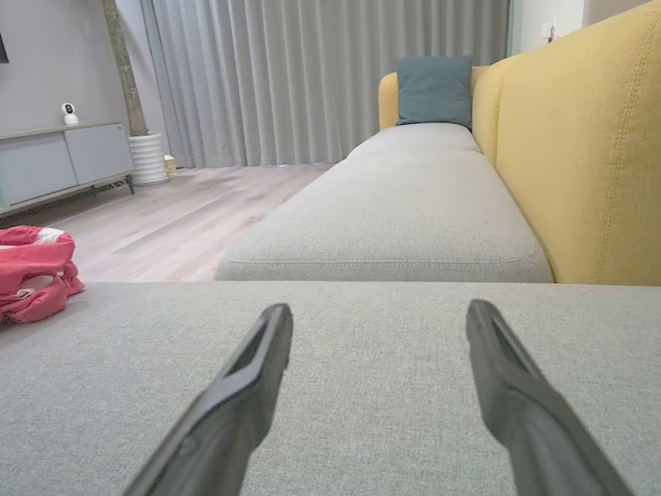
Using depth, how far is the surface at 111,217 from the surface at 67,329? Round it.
Approximately 2.4 m.

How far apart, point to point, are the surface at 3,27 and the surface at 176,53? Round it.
Approximately 1.4 m.

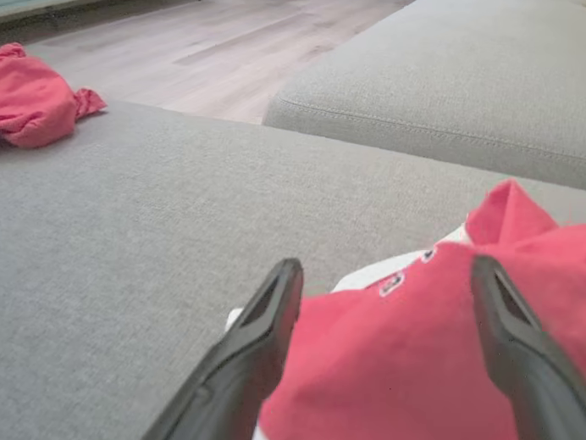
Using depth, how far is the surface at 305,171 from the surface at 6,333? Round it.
Approximately 0.2 m.

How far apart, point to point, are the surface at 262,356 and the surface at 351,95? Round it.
Approximately 0.5 m.

